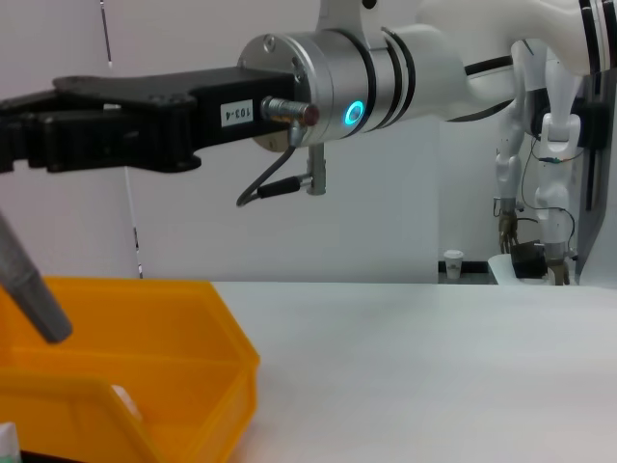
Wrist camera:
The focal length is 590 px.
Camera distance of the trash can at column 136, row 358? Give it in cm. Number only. 45.2
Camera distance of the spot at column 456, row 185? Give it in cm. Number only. 247.8
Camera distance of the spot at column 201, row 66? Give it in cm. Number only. 71.5
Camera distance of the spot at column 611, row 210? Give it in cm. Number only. 186.0
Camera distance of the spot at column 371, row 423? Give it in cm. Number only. 45.5
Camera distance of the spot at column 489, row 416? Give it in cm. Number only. 45.5
